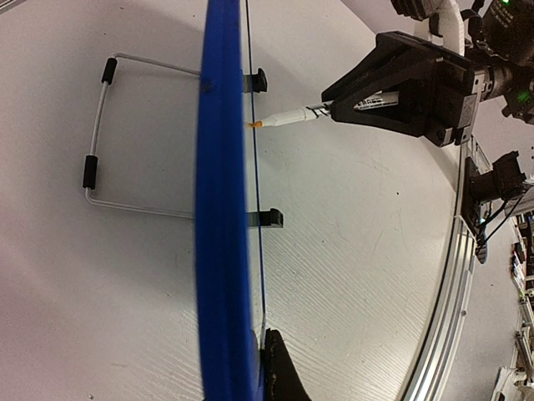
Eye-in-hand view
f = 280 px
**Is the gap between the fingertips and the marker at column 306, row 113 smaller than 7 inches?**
Yes

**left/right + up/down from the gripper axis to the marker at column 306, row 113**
Right 1.2 inches, then up 2.3 inches

